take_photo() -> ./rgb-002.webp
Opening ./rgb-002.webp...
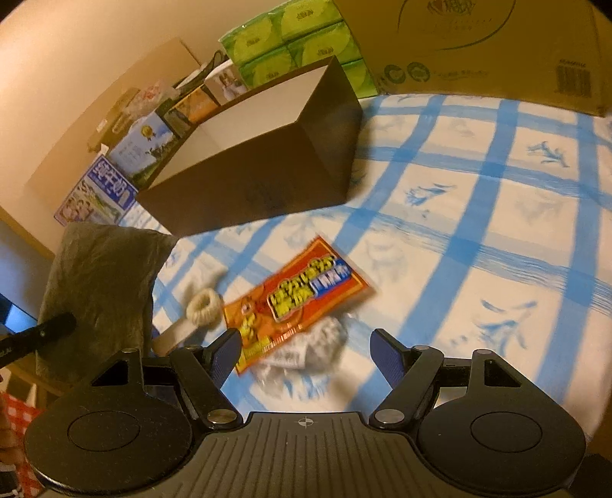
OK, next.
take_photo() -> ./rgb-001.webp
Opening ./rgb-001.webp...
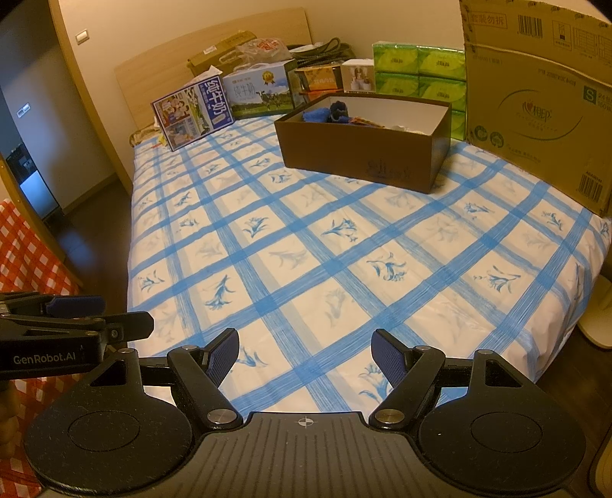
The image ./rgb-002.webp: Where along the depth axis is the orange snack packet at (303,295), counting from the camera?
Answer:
26.2 cm
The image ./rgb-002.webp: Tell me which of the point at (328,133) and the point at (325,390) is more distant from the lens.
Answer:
the point at (328,133)
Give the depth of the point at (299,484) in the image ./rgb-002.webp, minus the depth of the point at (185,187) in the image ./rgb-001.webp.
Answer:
-65.4 cm
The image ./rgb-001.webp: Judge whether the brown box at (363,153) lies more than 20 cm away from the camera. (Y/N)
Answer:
Y
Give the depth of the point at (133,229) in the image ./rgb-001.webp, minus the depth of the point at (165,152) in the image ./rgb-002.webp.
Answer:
-18.7 cm
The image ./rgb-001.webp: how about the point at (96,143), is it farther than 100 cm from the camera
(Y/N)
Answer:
Y
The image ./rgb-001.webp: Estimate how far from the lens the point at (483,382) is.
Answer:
6.4 cm
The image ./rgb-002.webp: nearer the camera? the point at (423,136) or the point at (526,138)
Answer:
the point at (526,138)
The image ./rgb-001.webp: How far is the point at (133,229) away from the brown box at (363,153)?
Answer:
57.4 cm
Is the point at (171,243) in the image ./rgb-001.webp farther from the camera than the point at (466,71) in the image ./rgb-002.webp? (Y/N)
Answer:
Y
